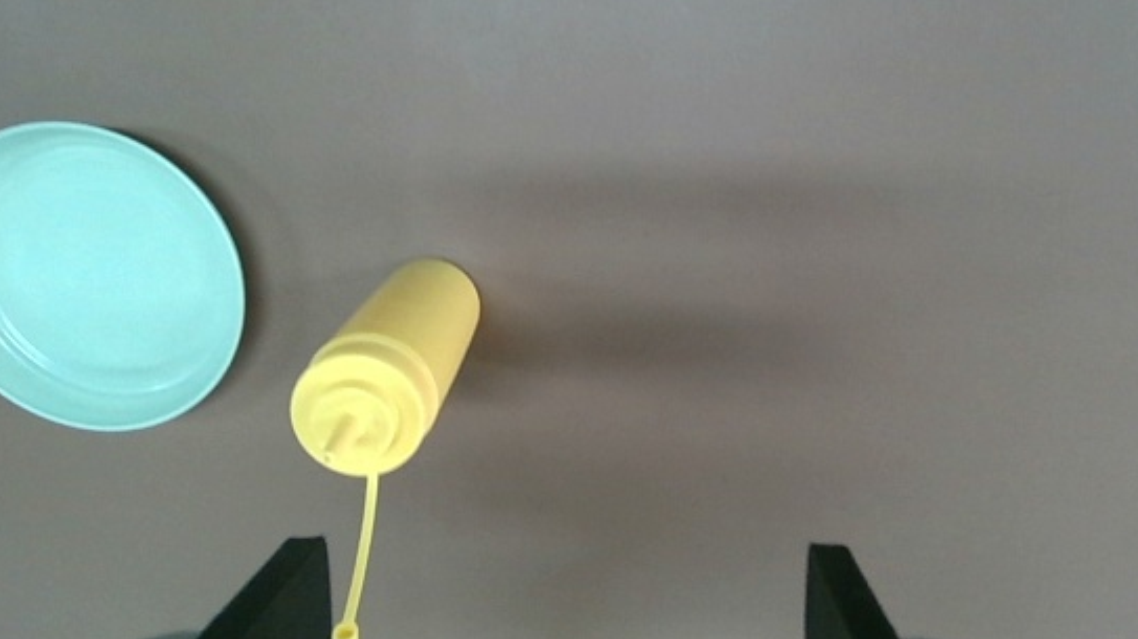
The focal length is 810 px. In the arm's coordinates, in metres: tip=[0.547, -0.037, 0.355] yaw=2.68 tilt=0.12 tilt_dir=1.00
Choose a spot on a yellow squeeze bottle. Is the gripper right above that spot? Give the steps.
Yellow squeeze bottle: pixel (365, 403)
Where the gripper would land: (614, 226)
Offset right in the image ≈ -0.108 m
Offset up in the image ≈ -0.047 m
Image right, in the arm's axes = (cos(yaw), sin(yaw)) = (cos(2.68), sin(2.68)) = (-0.895, 0.445)
Image up, in the arm's axes = (-sin(yaw), cos(yaw)) = (-0.445, -0.895)
Move = offset right · image right + offset up · image up = -0.108 · (-0.895, 0.445) + (-0.047) · (-0.445, -0.895) = (0.118, -0.006) m
Goal = tip + move = (0.547, -0.037) + (0.118, -0.006) = (0.665, -0.043) m
Distance to move = √(0.118² + (-0.006)²) = 0.118 m
Lined up (within 0.02 m)? 0.118 ≥ 0.02, so no
